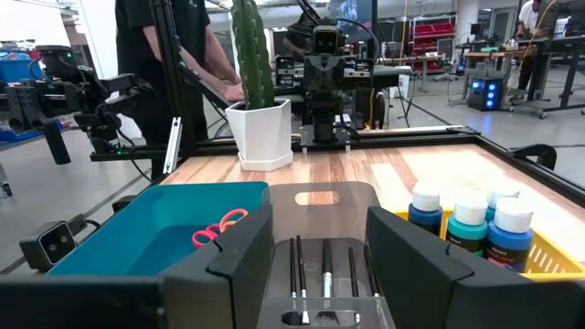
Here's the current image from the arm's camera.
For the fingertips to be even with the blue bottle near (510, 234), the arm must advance 13 cm.
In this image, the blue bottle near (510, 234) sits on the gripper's right.
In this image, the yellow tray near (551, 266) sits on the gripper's right.
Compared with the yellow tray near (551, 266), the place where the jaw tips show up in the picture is higher.
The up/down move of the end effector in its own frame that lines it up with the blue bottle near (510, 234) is 9 cm down.
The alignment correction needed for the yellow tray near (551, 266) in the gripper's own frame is 24 cm to the right and 13 cm down.
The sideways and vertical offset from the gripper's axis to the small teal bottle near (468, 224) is 15 cm to the right and 9 cm down.
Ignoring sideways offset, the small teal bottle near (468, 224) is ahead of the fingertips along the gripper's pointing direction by 14 cm.
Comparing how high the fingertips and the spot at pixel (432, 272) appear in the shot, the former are higher.
